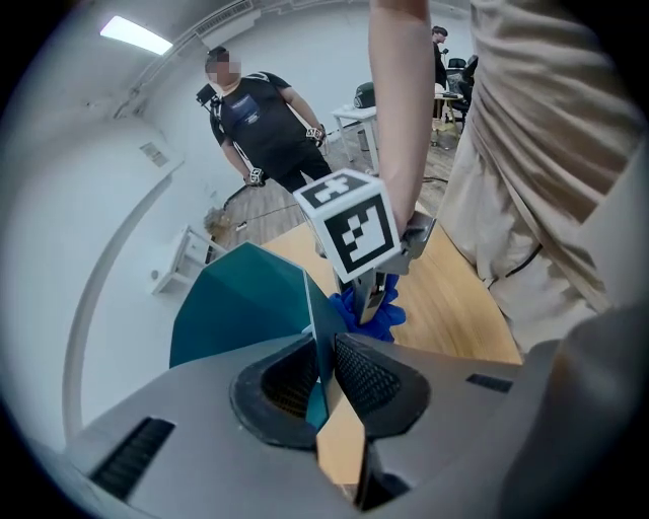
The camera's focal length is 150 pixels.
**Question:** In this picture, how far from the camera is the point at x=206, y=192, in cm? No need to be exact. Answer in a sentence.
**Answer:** The estimated depth of the point at x=206, y=192 from the camera is 288 cm.

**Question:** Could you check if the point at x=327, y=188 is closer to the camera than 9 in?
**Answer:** Yep

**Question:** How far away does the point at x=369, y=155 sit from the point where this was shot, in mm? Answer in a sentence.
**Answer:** The z-distance from the camera to the point at x=369, y=155 is 2101 mm.

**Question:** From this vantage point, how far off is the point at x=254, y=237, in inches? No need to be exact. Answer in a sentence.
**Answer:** The estimated depth of the point at x=254, y=237 from the camera is 83 in.

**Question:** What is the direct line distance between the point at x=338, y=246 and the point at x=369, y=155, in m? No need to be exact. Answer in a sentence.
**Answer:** The vector from the point at x=338, y=246 to the point at x=369, y=155 has a length of 2.65 m.

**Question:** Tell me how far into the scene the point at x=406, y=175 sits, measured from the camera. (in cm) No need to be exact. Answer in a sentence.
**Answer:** Relative to the camera, the point at x=406, y=175 sits at a depth of 14 cm.

